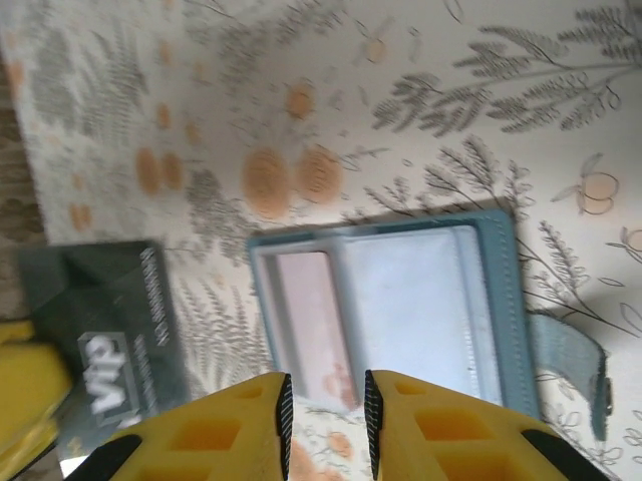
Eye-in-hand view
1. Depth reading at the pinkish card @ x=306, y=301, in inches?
8.3
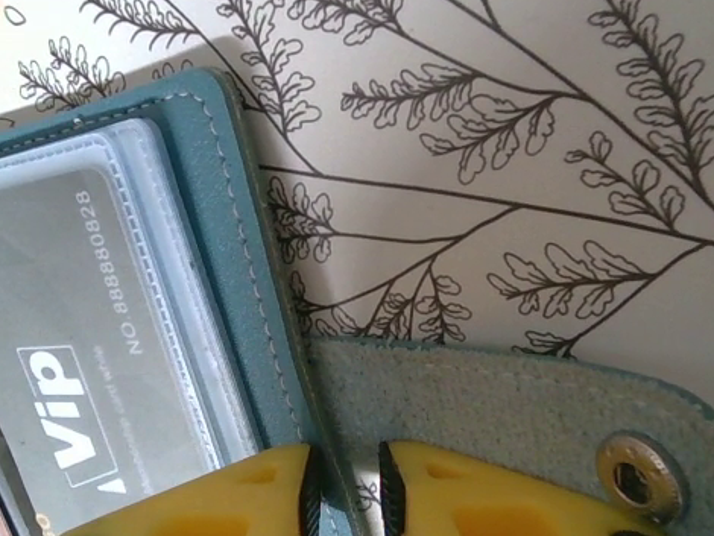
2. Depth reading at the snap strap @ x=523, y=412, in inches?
3.1
